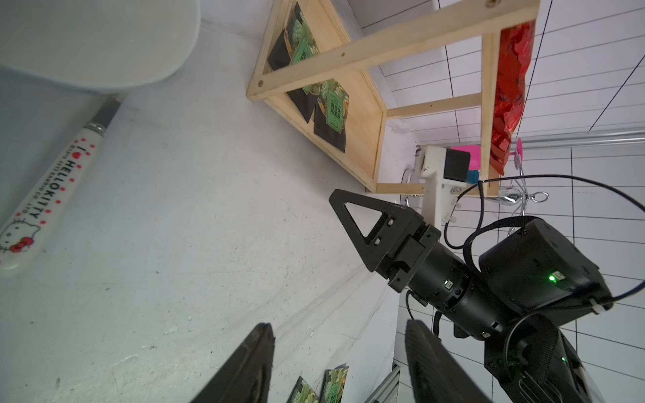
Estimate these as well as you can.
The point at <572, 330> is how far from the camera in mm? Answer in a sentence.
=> From where the picture was taken, the point at <572, 330> is about 558 mm away.
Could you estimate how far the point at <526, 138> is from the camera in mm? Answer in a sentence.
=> Relative to the camera, the point at <526, 138> sits at a depth of 697 mm.
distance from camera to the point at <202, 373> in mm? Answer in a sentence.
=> The camera is separated from the point at <202, 373> by 207 mm.
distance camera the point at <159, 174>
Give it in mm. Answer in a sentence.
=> The point at <159, 174> appears at a camera distance of 173 mm.
